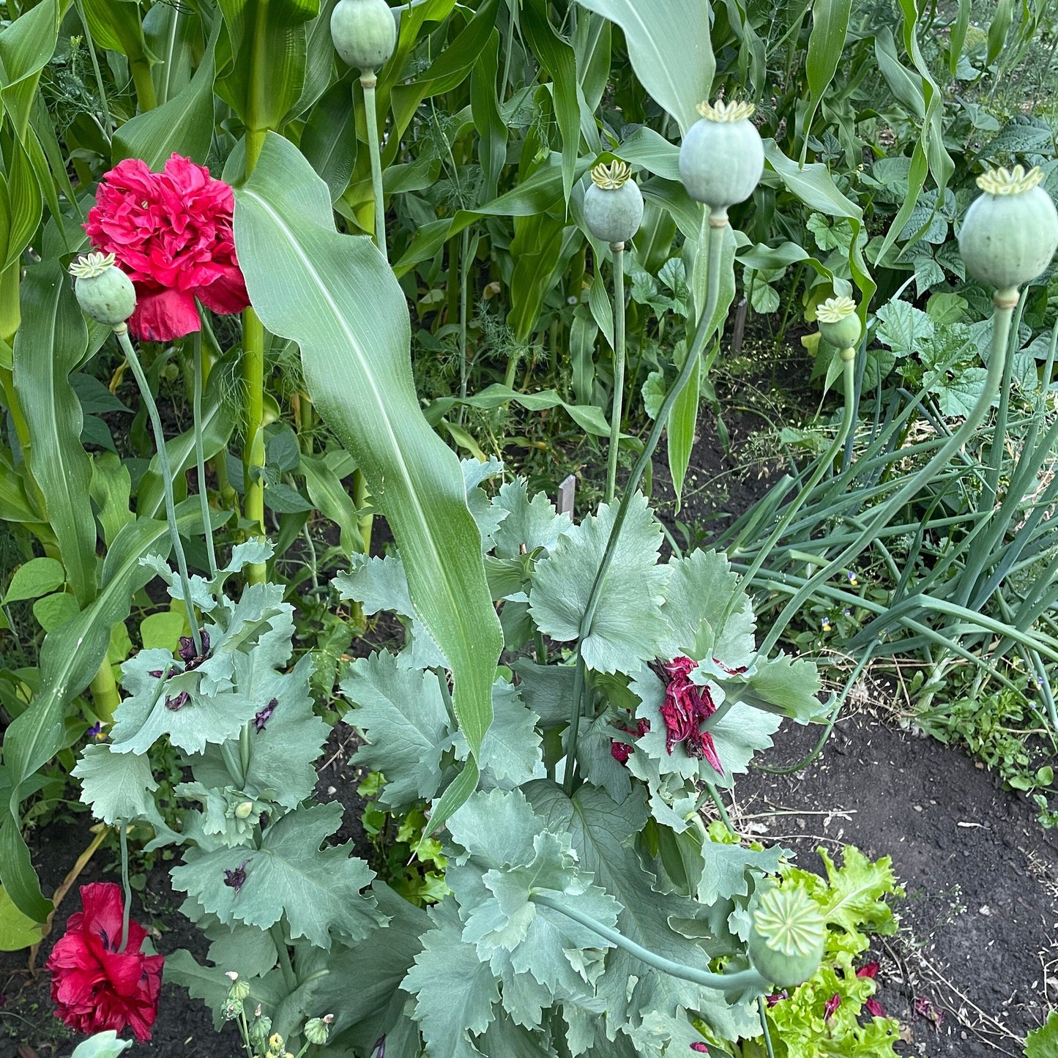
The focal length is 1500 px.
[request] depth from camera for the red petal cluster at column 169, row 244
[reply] ~83 cm.
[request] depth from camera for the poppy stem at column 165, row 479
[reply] ~85 cm.
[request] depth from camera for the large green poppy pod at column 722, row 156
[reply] ~66 cm.
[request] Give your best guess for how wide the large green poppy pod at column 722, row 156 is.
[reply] ~4 cm.
